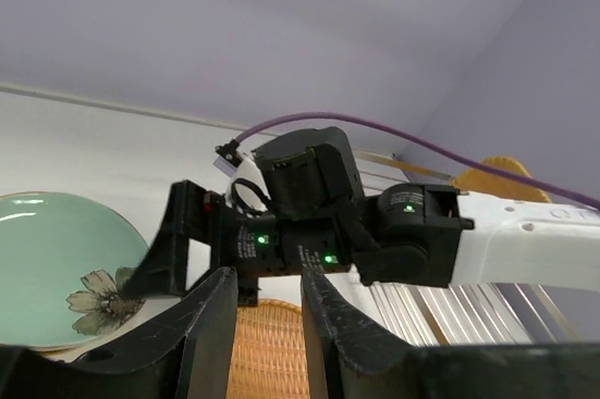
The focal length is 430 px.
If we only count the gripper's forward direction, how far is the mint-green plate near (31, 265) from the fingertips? 6.3in
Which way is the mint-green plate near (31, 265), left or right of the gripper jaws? left
